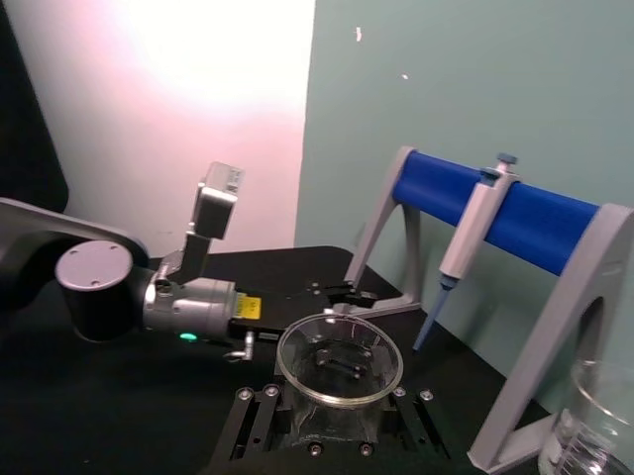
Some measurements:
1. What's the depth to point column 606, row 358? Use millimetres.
414
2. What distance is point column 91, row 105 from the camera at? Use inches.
33.6
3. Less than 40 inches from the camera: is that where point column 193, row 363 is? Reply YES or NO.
YES
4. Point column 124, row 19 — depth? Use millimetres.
815
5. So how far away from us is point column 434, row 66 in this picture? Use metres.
0.615
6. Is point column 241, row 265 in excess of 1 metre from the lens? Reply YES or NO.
NO
